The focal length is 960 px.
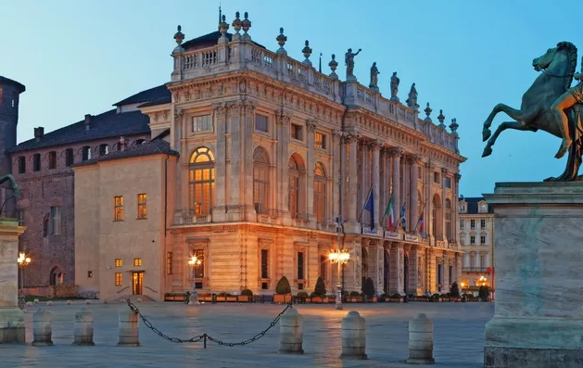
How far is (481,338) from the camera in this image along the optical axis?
27144mm

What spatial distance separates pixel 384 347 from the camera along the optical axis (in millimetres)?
22900

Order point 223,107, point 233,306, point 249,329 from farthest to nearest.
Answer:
point 223,107 > point 233,306 > point 249,329

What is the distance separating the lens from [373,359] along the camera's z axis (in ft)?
61.4

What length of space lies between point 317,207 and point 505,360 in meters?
63.9

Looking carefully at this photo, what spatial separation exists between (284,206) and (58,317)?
32838mm

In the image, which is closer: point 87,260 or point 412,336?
point 412,336

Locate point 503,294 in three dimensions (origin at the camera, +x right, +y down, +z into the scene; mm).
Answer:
(3479, 1808, 15640)

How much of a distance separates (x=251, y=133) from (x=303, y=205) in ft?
31.8

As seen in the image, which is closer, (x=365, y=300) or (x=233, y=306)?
(x=233, y=306)

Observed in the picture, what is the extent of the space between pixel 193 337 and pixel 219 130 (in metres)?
46.2

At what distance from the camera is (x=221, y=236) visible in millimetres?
68882

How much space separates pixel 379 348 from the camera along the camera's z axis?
22528mm

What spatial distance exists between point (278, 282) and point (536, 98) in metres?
54.7

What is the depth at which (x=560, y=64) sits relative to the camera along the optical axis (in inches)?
639

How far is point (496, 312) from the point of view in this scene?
51.4 feet

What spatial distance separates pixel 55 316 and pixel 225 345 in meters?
22.7

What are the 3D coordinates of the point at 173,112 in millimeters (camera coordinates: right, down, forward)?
(-8924, -5411, 72807)

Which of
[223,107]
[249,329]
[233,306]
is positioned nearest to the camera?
[249,329]

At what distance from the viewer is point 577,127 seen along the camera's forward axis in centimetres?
1567

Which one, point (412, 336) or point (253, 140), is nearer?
point (412, 336)

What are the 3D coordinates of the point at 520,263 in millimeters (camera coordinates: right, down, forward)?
(3736, 1301, 15568)

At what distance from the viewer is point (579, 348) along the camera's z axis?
15126 mm
